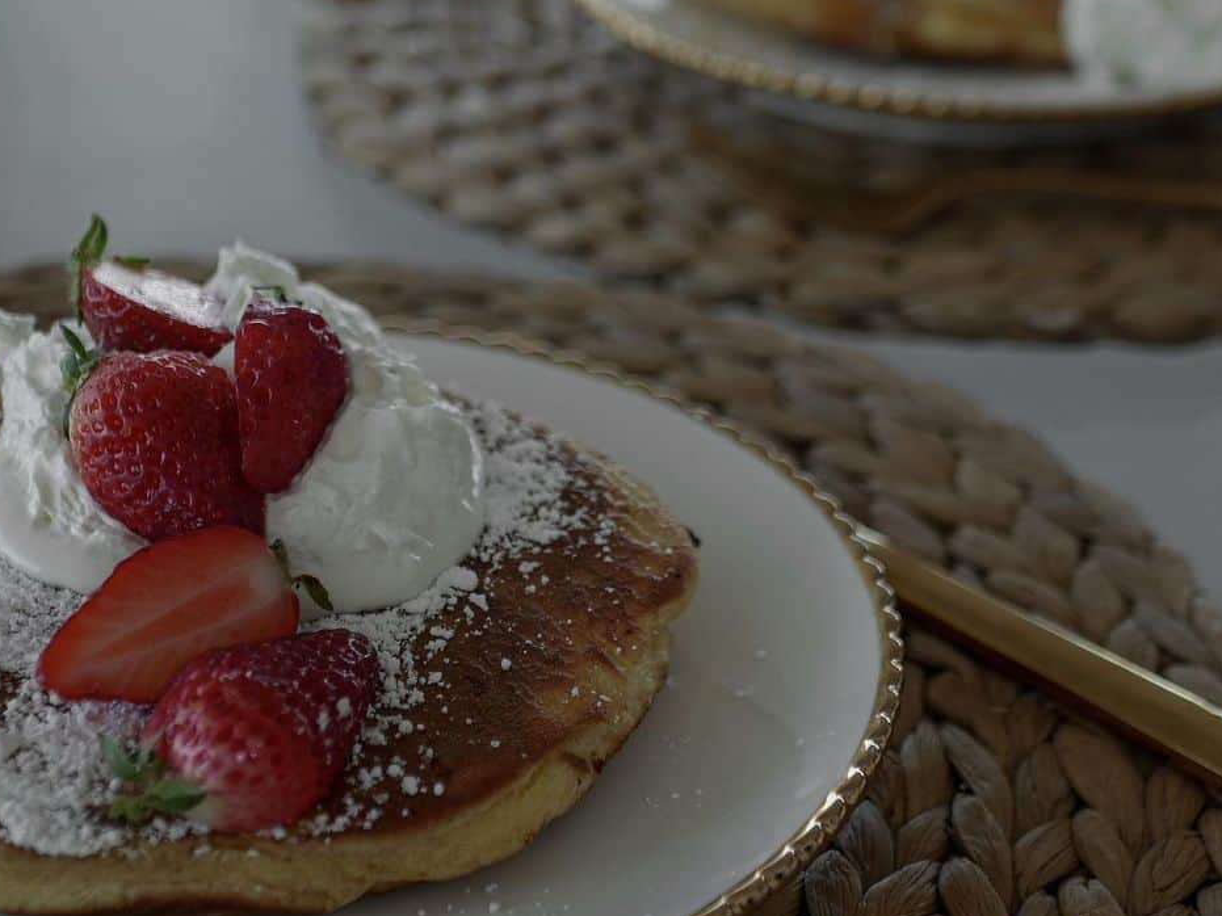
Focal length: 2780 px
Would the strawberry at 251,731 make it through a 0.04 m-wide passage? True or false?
True

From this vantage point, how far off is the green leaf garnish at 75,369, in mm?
Approximately 425 mm

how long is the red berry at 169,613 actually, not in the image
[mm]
Approximately 38 mm

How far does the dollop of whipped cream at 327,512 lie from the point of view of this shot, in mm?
Approximately 416 mm

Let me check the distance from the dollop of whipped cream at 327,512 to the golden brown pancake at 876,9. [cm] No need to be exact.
Approximately 30 cm

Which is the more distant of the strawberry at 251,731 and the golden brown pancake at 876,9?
The golden brown pancake

